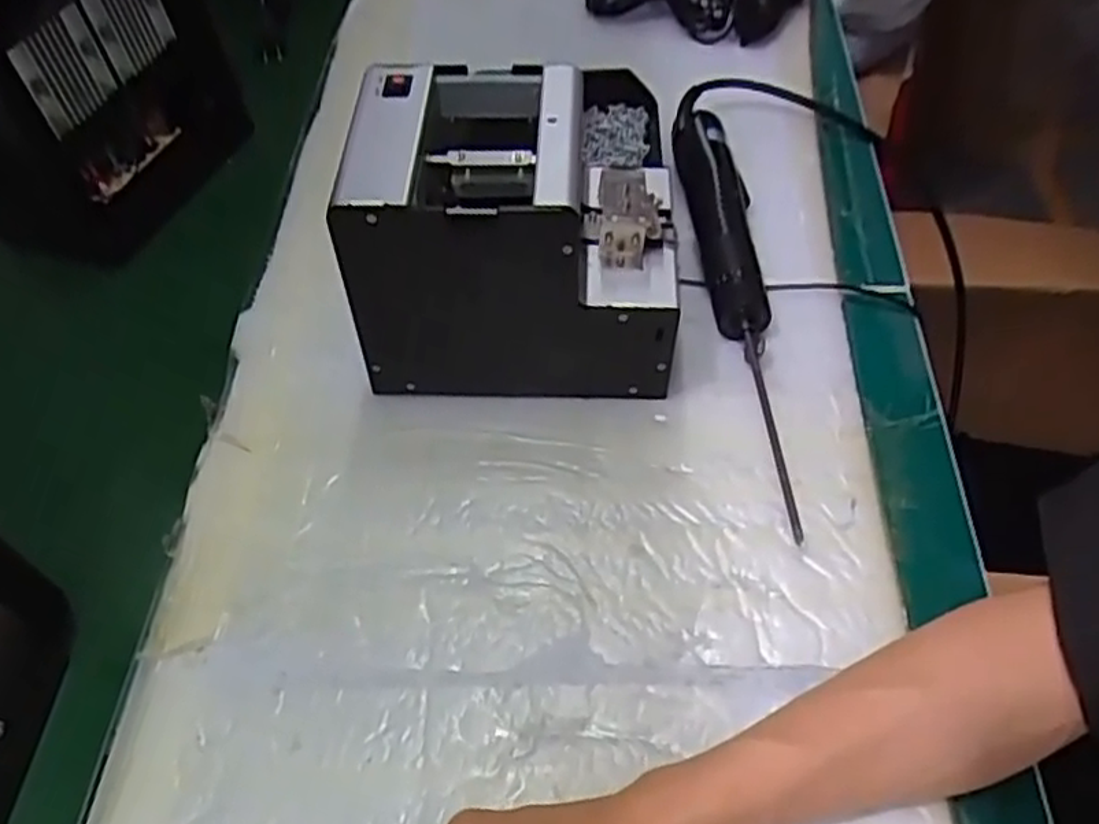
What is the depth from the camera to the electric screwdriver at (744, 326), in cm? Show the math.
Edges: (712, 82), (795, 541)
Physical size across the line of sight: about 29.5 cm
Size in pixels = sqrt((795 - 712)^2 + (541 - 82)^2) = 466 px
Focal length: about 870 px
Depth = focal length * physical size / size in pixels = 870 * 29.5 / 466 = 55.1 cm
